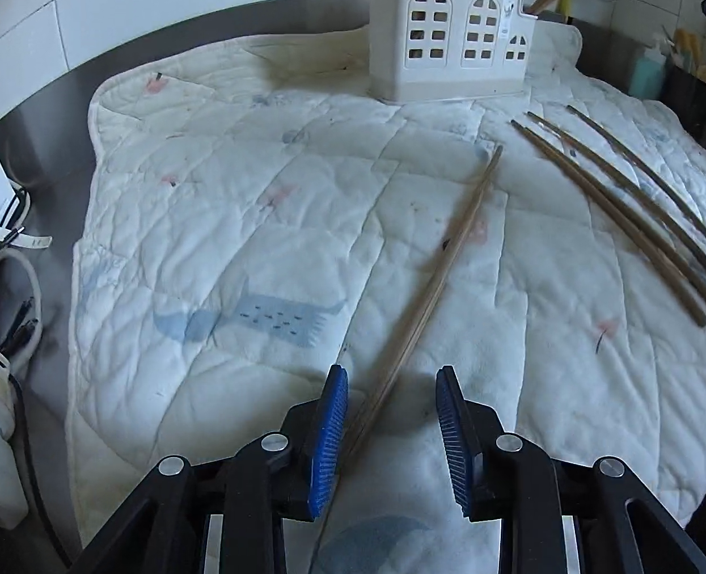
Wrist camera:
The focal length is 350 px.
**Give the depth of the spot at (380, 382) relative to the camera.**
12.7 cm.

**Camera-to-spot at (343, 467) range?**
10.8 cm.

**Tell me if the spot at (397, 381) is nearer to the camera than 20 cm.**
Yes.

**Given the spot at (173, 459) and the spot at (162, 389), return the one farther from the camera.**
The spot at (162, 389).

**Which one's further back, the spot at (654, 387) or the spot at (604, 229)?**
The spot at (604, 229).

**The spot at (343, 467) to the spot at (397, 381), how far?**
3.8 cm.

